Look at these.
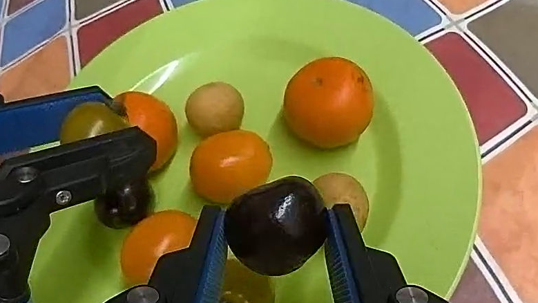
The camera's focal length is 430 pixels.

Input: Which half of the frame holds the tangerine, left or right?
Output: Left.
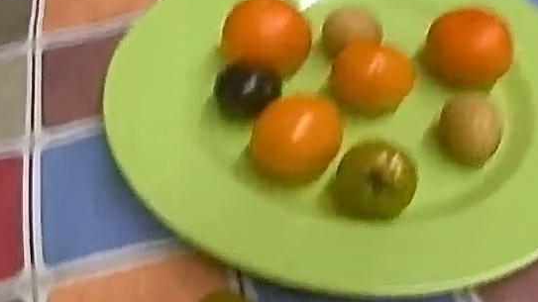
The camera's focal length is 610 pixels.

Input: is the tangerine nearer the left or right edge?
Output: Right.
